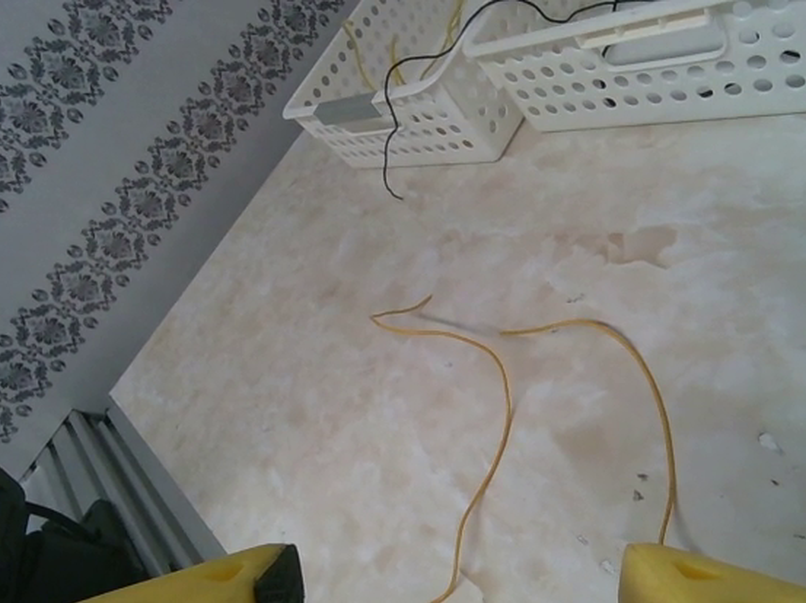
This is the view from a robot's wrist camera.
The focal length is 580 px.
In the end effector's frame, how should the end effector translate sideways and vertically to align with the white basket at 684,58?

Right by 115 mm and up by 83 mm.

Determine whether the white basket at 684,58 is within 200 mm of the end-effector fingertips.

No.

